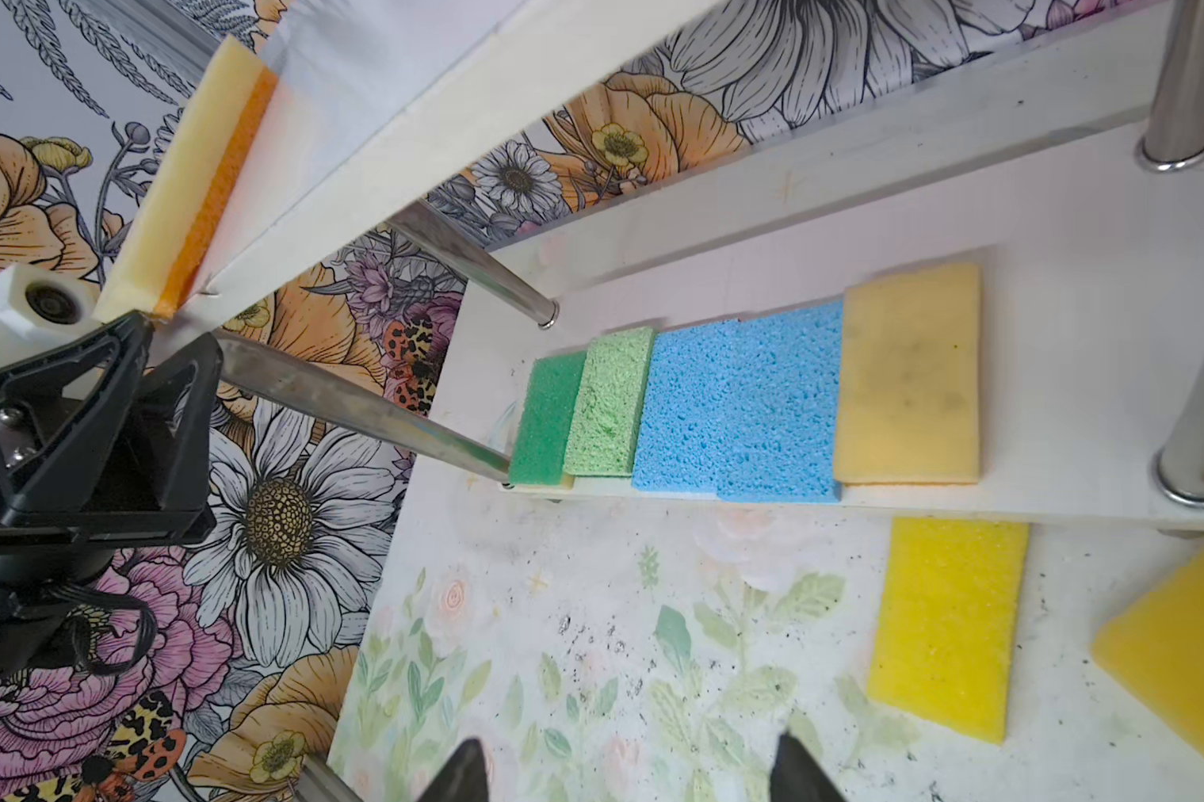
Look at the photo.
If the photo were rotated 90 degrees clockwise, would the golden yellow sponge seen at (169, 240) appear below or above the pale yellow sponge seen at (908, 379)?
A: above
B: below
A
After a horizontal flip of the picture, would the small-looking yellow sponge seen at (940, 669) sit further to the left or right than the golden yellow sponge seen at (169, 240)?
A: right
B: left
B
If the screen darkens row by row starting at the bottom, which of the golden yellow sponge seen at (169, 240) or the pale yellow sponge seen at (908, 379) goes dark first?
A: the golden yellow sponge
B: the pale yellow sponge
B
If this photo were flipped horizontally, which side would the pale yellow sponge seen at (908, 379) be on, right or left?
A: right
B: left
B
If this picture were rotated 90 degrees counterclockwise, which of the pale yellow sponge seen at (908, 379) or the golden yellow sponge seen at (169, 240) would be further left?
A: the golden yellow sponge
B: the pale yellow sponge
A
